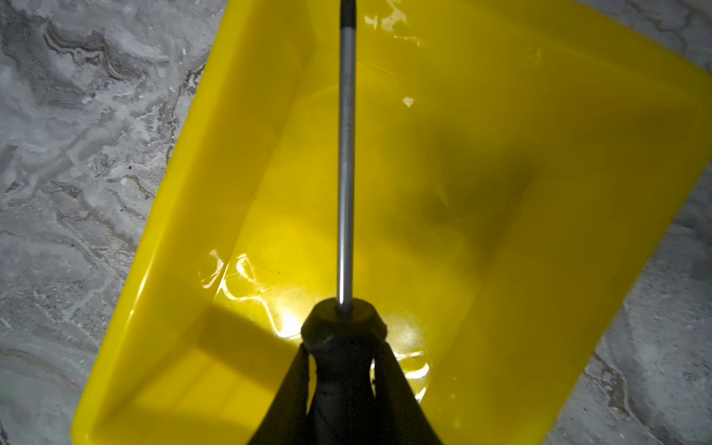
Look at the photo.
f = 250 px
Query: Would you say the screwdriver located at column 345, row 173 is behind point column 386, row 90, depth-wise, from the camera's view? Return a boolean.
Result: False
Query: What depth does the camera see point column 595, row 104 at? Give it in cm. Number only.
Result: 10.1
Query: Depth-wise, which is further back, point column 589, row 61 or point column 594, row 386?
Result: point column 594, row 386
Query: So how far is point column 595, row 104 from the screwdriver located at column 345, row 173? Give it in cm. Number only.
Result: 10.7
